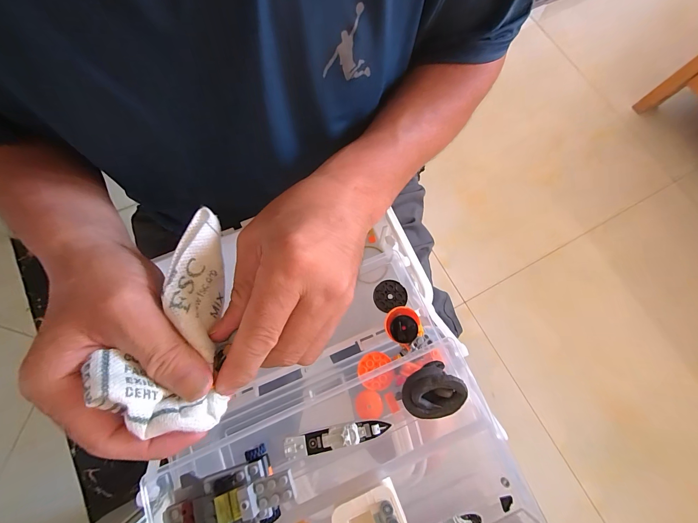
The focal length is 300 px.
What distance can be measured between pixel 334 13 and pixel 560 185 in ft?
3.64

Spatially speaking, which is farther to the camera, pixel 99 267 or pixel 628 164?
pixel 628 164

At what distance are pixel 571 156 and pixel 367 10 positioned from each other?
3.725 ft

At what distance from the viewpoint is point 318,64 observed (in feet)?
0.62

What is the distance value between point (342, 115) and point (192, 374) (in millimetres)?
211

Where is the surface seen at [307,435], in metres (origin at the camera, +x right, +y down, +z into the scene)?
(-0.030, 0.124, 0.209)

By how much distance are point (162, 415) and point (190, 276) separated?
79mm

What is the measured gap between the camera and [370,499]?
0.603ft

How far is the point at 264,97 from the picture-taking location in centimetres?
19.4

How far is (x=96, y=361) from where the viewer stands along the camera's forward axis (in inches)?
6.18

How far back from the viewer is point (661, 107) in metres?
0.97

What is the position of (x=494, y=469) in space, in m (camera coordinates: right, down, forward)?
(0.102, 0.147, 0.208)

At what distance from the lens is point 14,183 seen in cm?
21.8

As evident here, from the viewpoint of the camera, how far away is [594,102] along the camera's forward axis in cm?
100.8

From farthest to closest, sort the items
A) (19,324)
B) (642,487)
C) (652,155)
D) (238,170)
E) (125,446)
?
1. (652,155)
2. (19,324)
3. (642,487)
4. (238,170)
5. (125,446)

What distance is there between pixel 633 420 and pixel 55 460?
1405mm

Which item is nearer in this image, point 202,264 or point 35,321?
point 202,264

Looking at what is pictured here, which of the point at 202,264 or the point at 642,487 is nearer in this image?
the point at 202,264

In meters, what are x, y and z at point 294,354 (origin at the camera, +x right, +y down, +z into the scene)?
(-0.034, 0.057, 0.180)

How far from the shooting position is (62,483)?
0.67 metres

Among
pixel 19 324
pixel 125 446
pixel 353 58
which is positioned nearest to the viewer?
pixel 125 446

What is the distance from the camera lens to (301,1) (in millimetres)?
156

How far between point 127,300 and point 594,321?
3.468 ft
